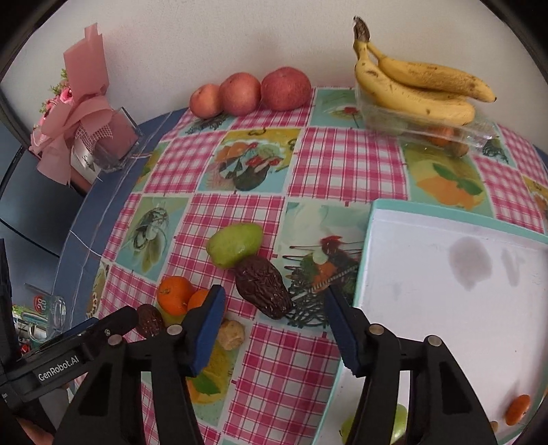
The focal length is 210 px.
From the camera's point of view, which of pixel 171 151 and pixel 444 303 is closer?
pixel 444 303

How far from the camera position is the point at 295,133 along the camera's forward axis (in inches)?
9.97

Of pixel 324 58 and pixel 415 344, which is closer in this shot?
pixel 415 344

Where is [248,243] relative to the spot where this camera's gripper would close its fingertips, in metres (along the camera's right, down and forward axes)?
(-0.021, -0.030, 0.045)

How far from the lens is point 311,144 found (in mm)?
235

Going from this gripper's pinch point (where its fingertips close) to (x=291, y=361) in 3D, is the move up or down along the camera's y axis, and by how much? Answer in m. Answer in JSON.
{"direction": "down", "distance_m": 0.066}

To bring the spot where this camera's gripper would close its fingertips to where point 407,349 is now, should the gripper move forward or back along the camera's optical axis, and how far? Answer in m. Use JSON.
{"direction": "back", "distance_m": 0.066}

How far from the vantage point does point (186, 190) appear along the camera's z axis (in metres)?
0.26

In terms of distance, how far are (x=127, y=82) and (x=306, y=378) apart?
687 mm

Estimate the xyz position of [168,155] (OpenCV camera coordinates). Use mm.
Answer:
(-182, -139, 315)

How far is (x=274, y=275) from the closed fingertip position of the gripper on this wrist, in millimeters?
33

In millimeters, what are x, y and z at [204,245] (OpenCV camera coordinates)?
(-74, 11, 218)

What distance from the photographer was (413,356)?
0.193 ft

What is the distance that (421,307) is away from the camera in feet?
0.43

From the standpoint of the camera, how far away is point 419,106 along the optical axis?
0.486 ft

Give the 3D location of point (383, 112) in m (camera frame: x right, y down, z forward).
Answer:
(0.114, -0.128, 0.169)

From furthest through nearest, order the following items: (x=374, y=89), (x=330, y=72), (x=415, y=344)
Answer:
(x=330, y=72) > (x=374, y=89) > (x=415, y=344)

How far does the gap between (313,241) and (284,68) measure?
26.6 centimetres

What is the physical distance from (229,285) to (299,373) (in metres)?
0.10

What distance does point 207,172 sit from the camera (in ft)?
0.86

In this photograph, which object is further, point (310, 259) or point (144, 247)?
point (144, 247)

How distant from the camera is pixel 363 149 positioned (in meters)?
0.21

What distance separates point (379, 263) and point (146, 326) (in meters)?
0.23

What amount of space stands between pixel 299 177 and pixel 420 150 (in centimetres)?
15.7

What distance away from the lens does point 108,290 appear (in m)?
0.23

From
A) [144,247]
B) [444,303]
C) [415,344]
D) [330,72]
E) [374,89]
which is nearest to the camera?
[415,344]

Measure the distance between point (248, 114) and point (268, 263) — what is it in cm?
27.5
